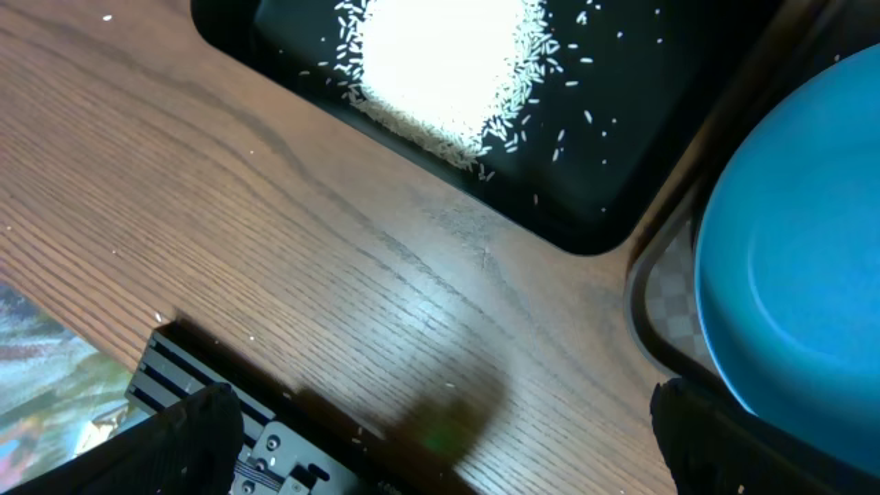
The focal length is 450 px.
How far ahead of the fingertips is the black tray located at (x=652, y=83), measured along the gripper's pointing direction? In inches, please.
7.3 in
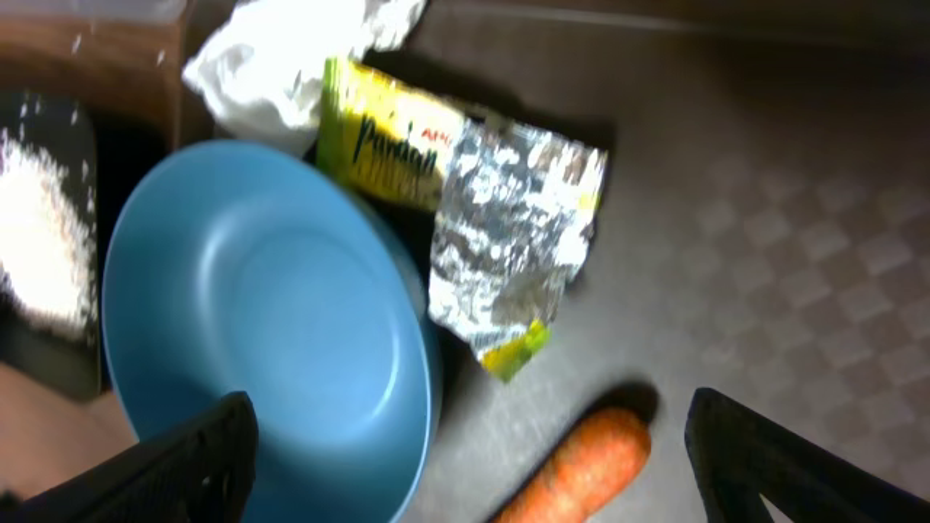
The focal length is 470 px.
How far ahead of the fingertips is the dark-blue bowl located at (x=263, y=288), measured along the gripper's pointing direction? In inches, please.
6.6 in
